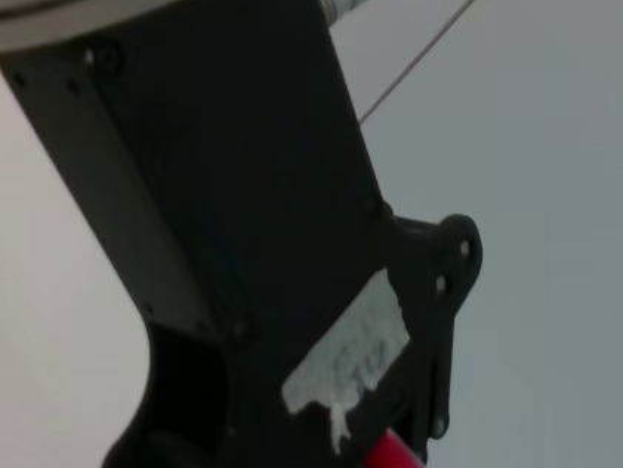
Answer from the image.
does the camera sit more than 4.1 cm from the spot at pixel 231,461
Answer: yes
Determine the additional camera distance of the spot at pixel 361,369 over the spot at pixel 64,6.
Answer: 3.6 cm
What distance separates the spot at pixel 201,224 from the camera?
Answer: 8.8 cm
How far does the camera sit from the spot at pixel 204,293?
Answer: 9.0 cm
